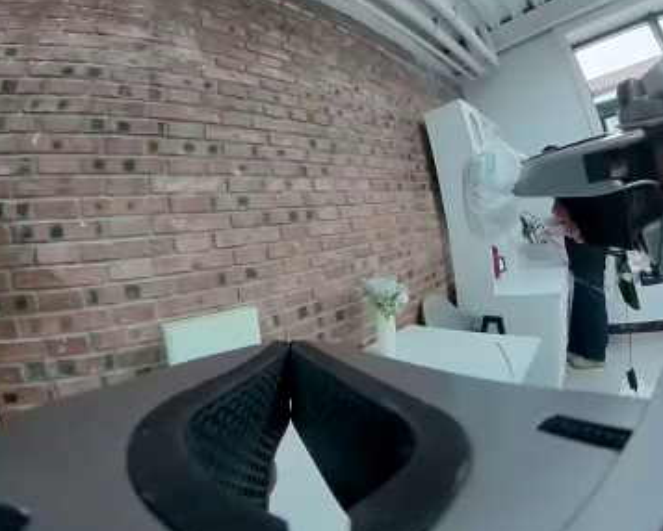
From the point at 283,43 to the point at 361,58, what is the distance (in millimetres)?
555

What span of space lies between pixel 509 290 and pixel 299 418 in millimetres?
1774

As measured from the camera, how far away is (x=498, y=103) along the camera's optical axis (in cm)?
221.6

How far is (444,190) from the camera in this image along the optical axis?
63.93 inches

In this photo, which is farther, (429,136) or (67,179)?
(429,136)

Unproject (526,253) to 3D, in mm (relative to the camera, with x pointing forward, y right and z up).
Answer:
(2186, 1620, 48)

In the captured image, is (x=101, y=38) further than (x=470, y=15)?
No

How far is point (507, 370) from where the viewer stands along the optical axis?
0.837 metres

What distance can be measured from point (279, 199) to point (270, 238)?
0.470ft

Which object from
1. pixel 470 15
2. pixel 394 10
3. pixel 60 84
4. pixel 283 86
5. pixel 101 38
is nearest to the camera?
pixel 60 84

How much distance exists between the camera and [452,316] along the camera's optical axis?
5.249 feet

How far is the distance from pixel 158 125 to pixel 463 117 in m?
1.554

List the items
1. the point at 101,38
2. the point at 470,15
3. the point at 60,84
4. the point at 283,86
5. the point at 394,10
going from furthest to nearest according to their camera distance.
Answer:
the point at 470,15, the point at 394,10, the point at 283,86, the point at 101,38, the point at 60,84

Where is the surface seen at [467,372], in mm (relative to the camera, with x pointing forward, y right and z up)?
(880, 435, -346)

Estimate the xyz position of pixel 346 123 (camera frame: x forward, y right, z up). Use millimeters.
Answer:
(1183, 85, 642)

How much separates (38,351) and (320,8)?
1833 mm

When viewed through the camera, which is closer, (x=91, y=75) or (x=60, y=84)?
(x=60, y=84)

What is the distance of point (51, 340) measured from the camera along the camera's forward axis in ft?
1.573

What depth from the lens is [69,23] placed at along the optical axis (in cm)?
39.5

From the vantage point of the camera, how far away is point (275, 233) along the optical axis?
0.925 meters

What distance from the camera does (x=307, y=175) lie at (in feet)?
3.349

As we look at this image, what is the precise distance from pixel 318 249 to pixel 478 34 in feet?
8.738

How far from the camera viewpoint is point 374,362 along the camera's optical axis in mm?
102
